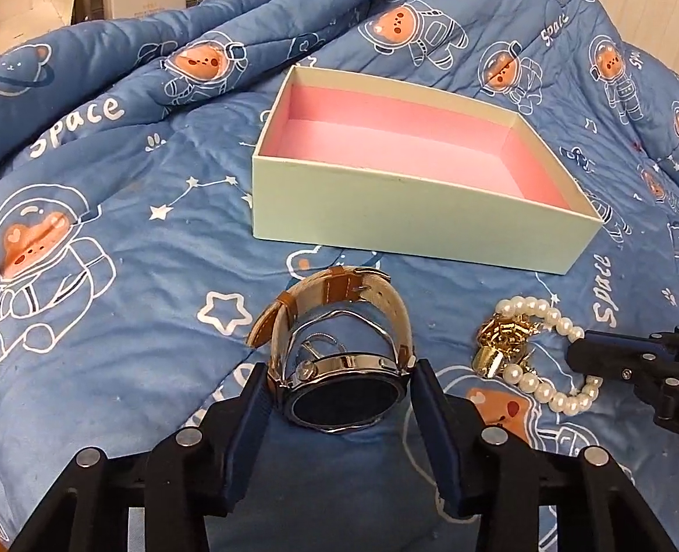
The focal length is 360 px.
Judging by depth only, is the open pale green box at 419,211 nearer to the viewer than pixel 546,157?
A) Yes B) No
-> A
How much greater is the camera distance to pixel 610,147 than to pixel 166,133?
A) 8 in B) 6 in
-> B
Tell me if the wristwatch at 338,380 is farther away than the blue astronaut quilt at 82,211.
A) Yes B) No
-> B
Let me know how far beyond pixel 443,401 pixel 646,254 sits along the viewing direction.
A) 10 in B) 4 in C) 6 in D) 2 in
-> C
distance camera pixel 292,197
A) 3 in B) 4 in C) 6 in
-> C
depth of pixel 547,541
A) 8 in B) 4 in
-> B
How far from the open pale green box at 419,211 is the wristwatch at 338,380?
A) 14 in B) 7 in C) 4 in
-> C
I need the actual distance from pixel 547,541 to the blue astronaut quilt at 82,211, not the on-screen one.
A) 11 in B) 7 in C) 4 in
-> A
